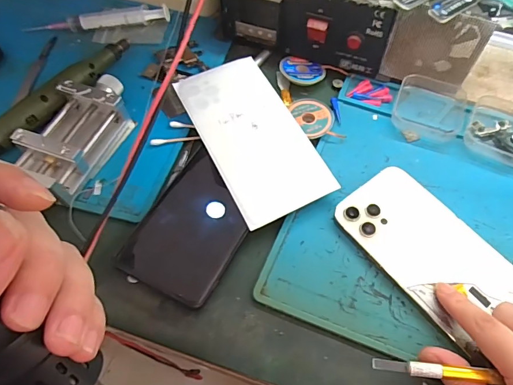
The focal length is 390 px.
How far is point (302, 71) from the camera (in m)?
0.38
